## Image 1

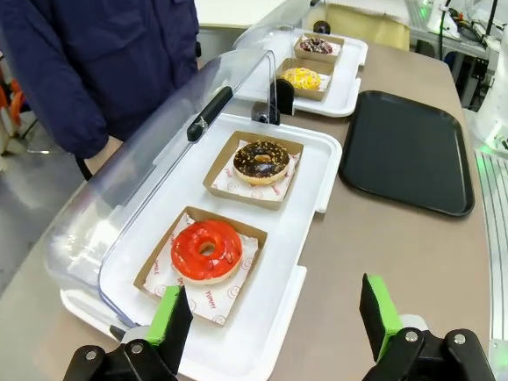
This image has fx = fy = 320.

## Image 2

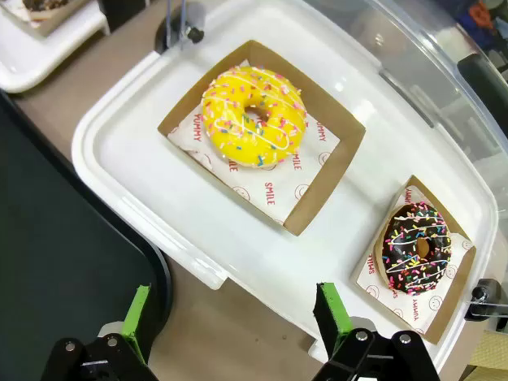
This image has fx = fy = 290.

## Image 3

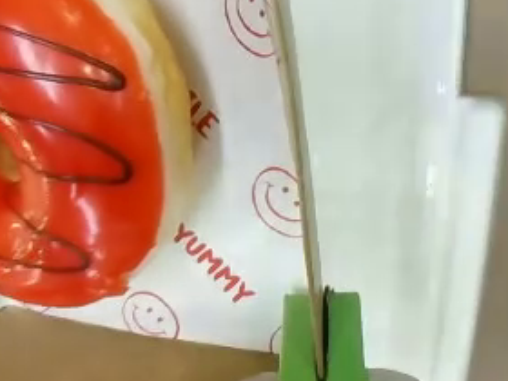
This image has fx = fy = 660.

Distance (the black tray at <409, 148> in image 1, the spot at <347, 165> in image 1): 0.157 m
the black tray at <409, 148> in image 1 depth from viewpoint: 0.595 m
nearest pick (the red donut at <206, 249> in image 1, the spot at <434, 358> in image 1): The spot at <434, 358> in image 1
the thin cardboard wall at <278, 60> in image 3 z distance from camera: 0.122 m
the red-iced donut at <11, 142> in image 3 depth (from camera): 0.130 m
